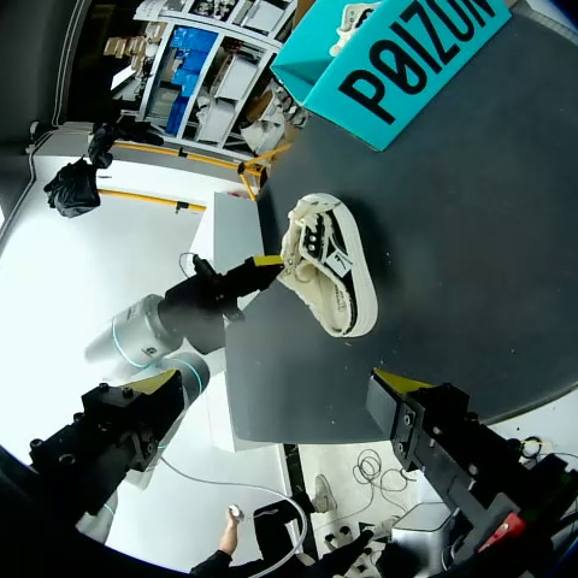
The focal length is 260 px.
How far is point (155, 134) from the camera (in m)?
1.71
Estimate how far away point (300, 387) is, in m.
0.47
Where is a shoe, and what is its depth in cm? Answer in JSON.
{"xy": [322, 253], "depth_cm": 33.8}
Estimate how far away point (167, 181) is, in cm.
210.5
